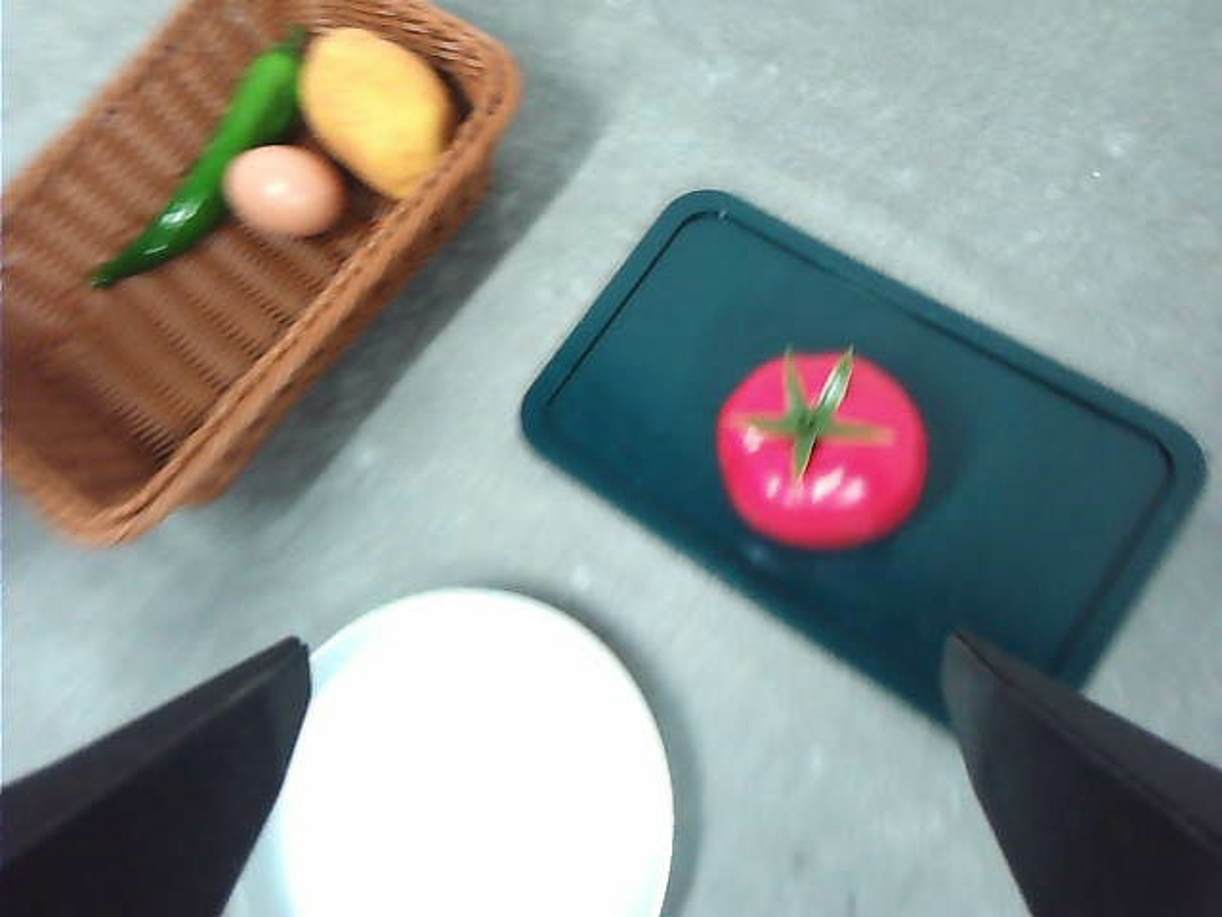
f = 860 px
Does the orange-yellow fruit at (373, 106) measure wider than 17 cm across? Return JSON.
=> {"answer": false}
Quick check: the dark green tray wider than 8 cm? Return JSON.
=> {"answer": true}
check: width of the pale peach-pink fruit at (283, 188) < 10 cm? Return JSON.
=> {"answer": true}
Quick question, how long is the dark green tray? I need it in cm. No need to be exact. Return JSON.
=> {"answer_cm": 26}
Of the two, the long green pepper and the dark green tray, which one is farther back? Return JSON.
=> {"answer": "long green pepper"}
